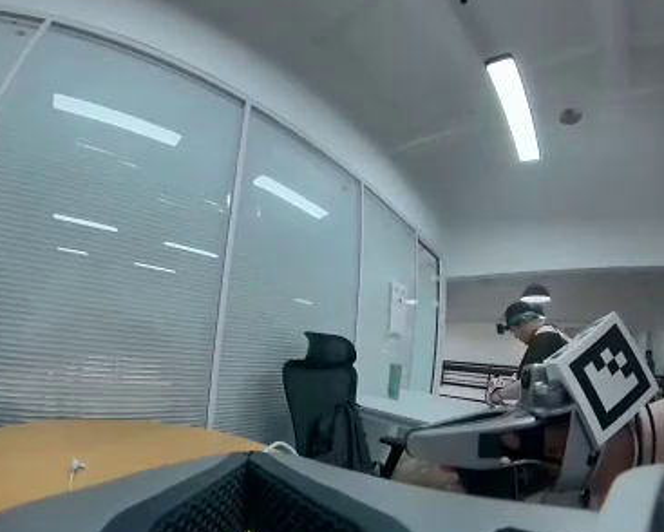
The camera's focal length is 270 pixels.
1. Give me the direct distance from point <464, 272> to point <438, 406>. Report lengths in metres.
about 2.329 m
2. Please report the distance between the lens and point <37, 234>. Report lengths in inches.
about 22.3 in
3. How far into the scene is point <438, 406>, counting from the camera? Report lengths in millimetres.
about 1743 mm
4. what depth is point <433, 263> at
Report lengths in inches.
about 138.9 in
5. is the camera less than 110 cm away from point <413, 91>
no
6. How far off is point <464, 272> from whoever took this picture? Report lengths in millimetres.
about 3676 mm
